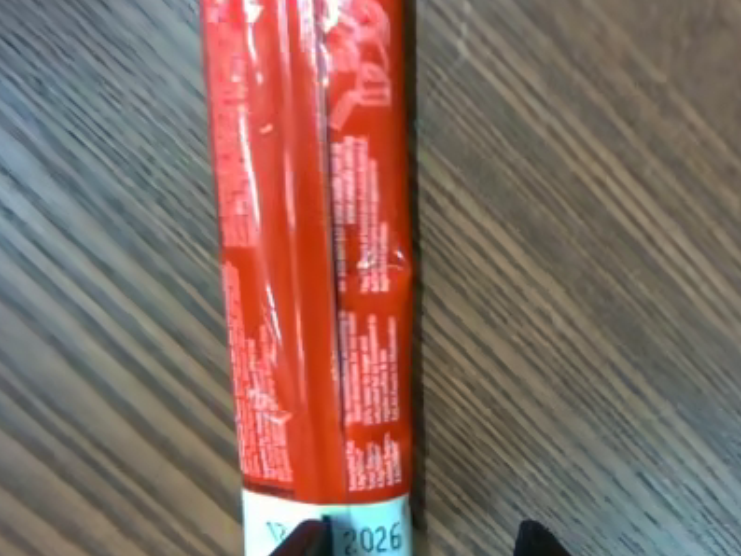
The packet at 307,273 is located 0.05 m from the end effector's fingertips.
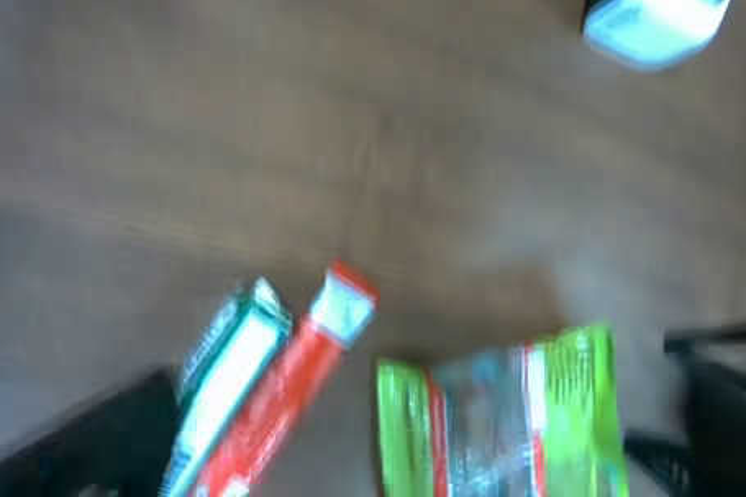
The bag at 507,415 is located 0.27 m from the end effector's fingertips.
